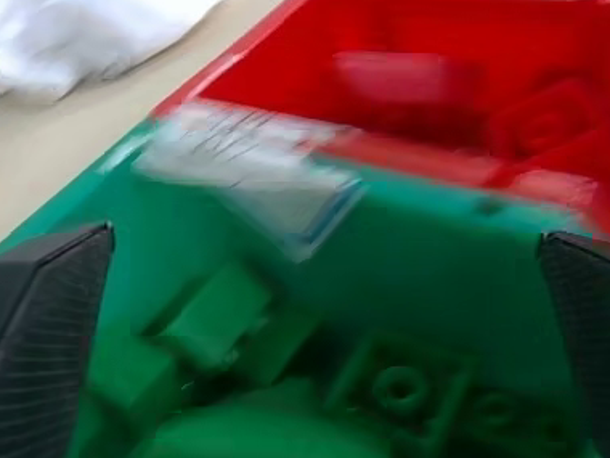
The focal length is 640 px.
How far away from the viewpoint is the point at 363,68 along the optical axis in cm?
27.8

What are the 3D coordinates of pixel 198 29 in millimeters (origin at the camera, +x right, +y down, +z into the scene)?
(-77, -143, 447)

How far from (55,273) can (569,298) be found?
2.85 inches

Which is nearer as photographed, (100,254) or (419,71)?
(100,254)

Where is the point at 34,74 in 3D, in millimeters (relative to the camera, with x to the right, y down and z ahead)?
(-191, -109, 434)

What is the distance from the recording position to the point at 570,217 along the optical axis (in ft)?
0.508

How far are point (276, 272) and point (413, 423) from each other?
70mm

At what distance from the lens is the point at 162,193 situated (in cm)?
21.1

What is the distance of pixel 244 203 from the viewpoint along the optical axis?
0.691ft

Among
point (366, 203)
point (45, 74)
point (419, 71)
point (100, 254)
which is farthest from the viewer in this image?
point (45, 74)

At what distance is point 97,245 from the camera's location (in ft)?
0.307

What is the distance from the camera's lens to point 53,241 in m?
0.086

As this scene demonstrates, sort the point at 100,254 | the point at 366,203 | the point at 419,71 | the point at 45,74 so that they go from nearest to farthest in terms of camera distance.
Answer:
the point at 100,254 → the point at 366,203 → the point at 419,71 → the point at 45,74

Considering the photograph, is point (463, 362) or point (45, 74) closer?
point (463, 362)

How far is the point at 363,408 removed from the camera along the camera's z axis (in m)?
0.189

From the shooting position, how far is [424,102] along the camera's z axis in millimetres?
275

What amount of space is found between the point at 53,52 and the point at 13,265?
0.413 meters

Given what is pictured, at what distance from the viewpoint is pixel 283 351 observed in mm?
208

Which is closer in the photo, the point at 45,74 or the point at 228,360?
the point at 228,360

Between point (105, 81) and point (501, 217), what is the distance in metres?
0.355

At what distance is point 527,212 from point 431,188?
26 millimetres

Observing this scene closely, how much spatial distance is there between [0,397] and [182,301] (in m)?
0.152

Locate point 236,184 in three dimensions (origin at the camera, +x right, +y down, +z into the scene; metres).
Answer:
(-0.023, -0.015, 0.208)
